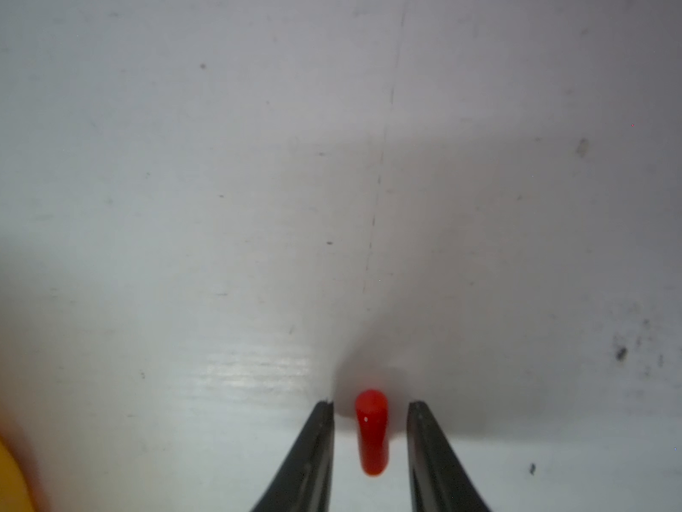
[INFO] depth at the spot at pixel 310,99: 83 mm
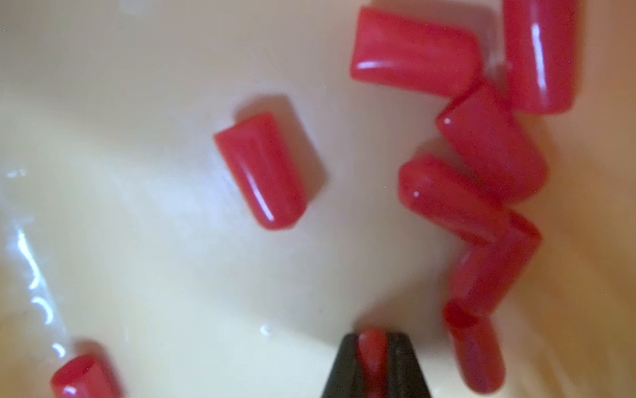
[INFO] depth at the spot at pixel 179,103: 78 mm
